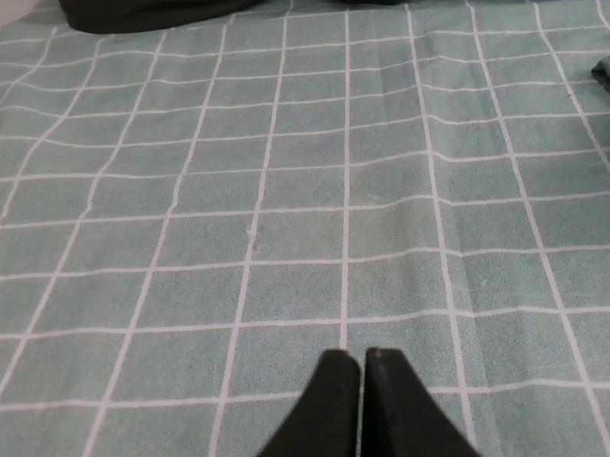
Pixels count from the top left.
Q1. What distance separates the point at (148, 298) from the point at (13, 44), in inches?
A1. Approx. 13.5 inches.

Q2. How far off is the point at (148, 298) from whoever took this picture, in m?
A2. Approx. 0.329 meters.

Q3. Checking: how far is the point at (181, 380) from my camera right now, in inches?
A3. Approx. 11.4 inches.

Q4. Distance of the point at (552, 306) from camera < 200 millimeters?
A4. No.

